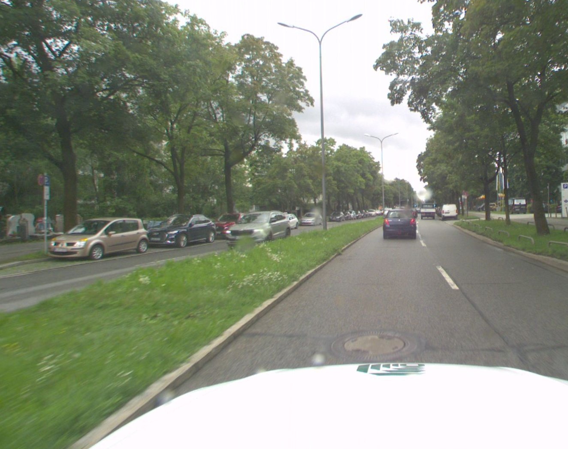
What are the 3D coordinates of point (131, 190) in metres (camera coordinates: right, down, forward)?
(-12.94, -3.12, 41.71)

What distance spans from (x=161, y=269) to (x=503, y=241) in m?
12.3

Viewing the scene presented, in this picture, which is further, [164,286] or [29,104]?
[29,104]

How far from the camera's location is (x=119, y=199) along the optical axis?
1611 inches

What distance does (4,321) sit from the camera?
19.2 feet

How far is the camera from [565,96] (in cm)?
855

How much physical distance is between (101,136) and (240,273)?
718 inches

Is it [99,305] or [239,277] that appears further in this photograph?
[239,277]

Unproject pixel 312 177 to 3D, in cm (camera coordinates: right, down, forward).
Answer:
(370, -561, 5030)

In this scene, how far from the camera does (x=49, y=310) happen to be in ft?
22.1

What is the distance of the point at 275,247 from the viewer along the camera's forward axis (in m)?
12.8

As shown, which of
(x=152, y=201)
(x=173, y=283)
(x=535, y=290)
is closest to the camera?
(x=535, y=290)

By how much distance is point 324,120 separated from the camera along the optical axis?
1953cm

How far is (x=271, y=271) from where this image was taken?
7912 millimetres

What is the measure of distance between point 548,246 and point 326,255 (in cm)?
676

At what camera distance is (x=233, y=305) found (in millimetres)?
6431

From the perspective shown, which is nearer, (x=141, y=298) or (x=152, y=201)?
(x=141, y=298)

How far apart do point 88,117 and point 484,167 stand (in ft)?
83.7

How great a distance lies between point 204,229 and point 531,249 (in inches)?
695

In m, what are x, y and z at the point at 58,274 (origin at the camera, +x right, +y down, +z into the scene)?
(-5.94, 1.32, 13.44)

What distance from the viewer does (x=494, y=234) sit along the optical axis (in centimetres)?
1705

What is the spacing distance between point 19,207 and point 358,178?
43438 millimetres

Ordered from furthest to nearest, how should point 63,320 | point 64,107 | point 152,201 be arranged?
point 152,201, point 64,107, point 63,320
